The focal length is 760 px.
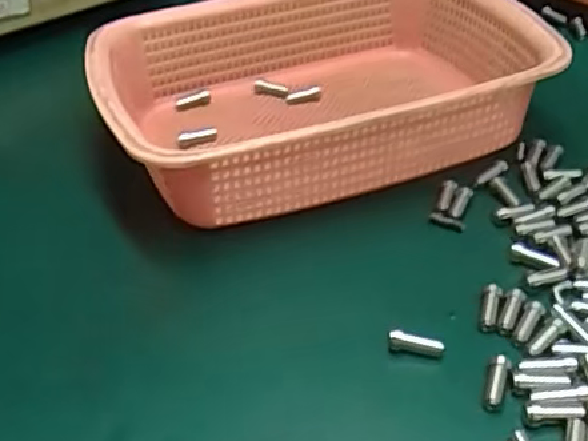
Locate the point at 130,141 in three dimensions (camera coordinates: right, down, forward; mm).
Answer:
(-91, -44, 419)

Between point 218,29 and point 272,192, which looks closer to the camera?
point 272,192

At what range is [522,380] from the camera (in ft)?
1.18

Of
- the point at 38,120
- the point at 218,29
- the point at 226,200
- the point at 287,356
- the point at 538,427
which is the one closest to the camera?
the point at 538,427

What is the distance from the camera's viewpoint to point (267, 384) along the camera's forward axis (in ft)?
1.25

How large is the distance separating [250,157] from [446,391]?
0.537ft

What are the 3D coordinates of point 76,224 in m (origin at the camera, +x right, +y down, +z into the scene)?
(-0.152, 0.003, 0.534)

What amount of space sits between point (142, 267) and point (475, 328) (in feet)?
0.66

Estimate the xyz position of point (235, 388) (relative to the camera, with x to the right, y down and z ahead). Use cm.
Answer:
(-2.9, 8.3, 37.9)

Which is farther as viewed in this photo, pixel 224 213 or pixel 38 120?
pixel 38 120

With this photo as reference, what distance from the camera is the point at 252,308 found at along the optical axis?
425 millimetres

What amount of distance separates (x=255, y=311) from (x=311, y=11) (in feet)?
0.94

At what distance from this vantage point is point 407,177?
492 millimetres

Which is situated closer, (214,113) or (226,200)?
(226,200)

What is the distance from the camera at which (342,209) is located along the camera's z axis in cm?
48.7

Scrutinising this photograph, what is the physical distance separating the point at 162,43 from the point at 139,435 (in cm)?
32.8

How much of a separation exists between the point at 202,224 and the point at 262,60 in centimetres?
20.3

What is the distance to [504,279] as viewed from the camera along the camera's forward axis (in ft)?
1.40

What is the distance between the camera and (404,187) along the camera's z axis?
0.50 metres

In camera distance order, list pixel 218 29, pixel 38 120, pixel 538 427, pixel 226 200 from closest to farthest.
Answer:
pixel 538 427 → pixel 226 200 → pixel 218 29 → pixel 38 120

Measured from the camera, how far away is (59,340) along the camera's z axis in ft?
1.37

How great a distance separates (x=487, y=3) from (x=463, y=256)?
0.777ft

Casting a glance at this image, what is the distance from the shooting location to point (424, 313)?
408 mm
